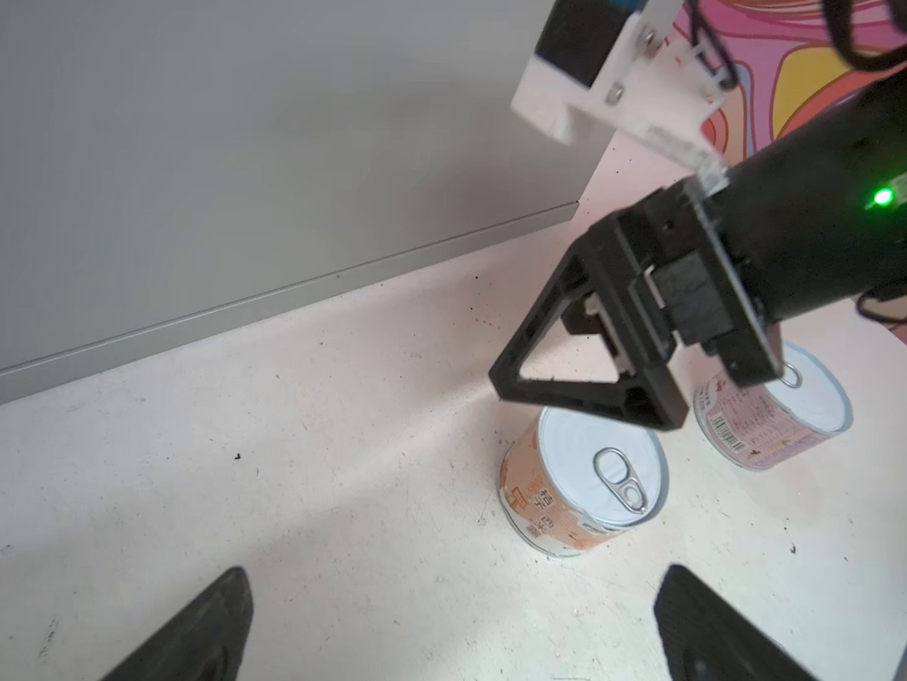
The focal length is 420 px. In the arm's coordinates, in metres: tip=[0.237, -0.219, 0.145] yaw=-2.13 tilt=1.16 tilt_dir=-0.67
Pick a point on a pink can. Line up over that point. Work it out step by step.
Pink can: at (765, 423)
Where the gripper would land: (376, 658)
Offset right in the picture ≈ 0.246 m
Offset up in the picture ≈ 0.124 m
Picture right, in the arm's axes = (cos(yaw), sin(yaw)) = (cos(-2.13), sin(-2.13)) = (-0.531, -0.848)
Picture up, in the arm's axes = (-sin(yaw), cos(yaw)) = (0.848, -0.531)
Move = offset right * picture right + offset up * picture up = 0.246 * (-0.531, -0.848) + 0.124 * (0.848, -0.531) = (-0.025, -0.274) m
Goal = tip + move = (0.237, -0.219) + (-0.025, -0.274) = (0.212, -0.493) m
Distance to move = sqrt((-0.025)^2 + (-0.274)^2) = 0.275 m
Lined up to begin with (within 0.02 m)? 0.275 >= 0.02, so no
